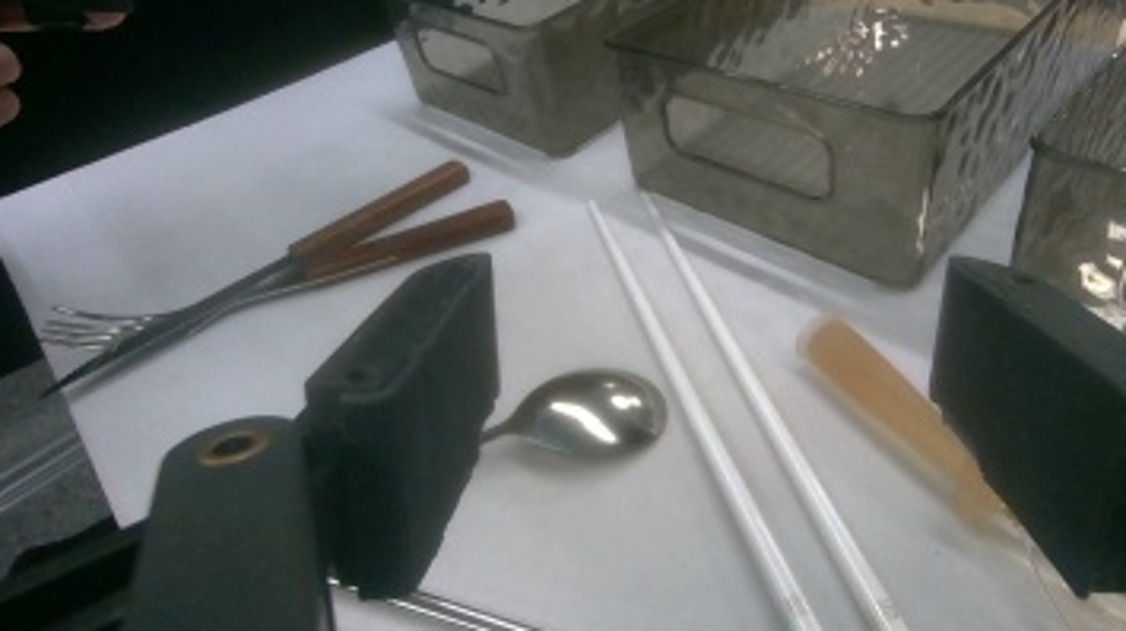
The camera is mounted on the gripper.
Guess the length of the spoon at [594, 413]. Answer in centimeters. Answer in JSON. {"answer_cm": 5.0}
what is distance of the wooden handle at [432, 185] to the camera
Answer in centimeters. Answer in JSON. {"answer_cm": 36.1}
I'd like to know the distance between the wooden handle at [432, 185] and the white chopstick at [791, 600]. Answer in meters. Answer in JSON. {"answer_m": 0.267}
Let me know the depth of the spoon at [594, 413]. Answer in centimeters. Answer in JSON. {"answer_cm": 23.2}
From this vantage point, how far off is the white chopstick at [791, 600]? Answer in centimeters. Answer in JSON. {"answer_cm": 18.2}
